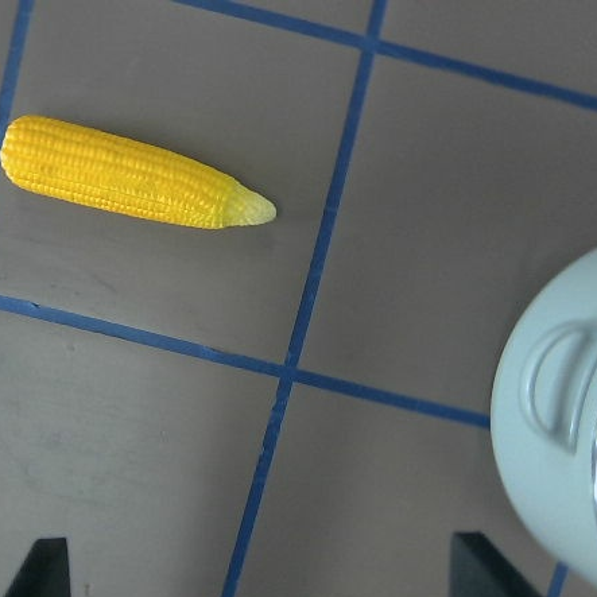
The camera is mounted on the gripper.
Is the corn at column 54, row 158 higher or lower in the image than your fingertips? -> higher
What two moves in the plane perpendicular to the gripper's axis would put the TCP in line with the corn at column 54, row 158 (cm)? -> 10.9 cm left / 13.9 cm up
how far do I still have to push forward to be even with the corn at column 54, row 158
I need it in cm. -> 25.4 cm
